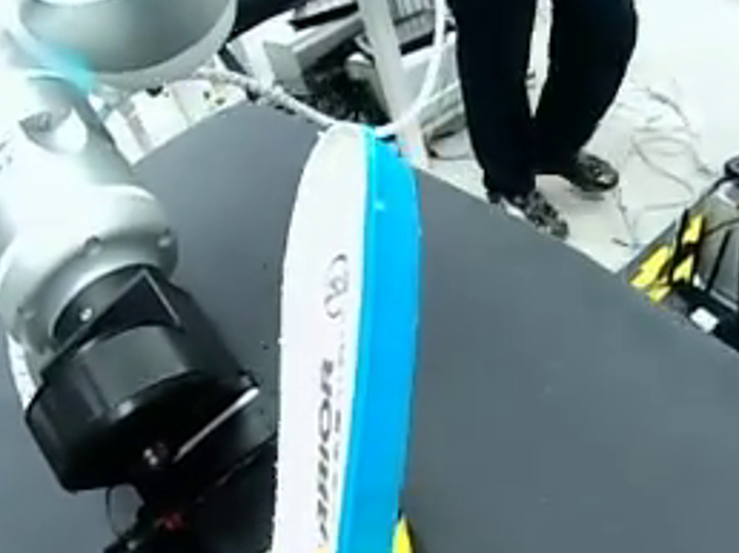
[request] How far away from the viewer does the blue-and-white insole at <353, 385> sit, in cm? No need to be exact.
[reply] Estimated at 10 centimeters.
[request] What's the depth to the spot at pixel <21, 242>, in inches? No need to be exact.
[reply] 9 inches from the camera.
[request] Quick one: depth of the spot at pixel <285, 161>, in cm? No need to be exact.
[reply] 51 centimeters, roughly.
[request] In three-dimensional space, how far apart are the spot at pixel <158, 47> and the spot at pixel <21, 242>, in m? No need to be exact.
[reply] 0.12 meters
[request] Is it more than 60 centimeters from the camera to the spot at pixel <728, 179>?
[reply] Yep
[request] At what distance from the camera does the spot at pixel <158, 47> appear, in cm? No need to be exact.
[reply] 28 centimeters, roughly.
